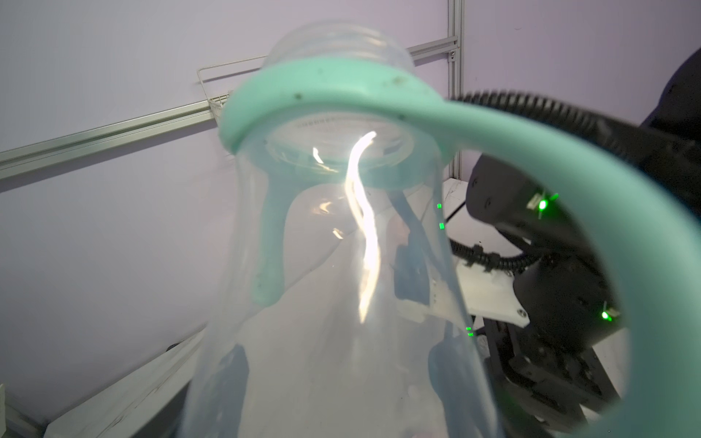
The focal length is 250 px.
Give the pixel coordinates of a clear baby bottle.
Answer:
[341,288]

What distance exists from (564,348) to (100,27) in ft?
2.056

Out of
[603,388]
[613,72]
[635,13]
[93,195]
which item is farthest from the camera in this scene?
[613,72]

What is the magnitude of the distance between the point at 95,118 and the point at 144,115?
0.061 metres

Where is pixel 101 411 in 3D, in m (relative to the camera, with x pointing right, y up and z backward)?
(-0.425, -0.321, -0.430)

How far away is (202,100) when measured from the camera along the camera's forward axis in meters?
0.437

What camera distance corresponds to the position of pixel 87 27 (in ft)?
1.126

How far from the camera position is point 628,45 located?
1.590ft

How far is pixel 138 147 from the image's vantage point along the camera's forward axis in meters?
0.415

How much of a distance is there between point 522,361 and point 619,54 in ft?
2.232

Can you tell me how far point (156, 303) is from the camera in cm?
50.4

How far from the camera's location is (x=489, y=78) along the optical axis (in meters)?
0.695

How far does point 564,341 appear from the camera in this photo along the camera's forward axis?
165 mm

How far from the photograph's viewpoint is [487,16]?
64.0 centimetres

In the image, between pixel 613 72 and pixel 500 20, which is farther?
pixel 500 20

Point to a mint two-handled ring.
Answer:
(322,95)

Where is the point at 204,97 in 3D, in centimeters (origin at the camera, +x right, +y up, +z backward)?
(-25.0, 19.7, -43.8)

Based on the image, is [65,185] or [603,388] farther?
[65,185]

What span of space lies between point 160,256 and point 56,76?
297 mm
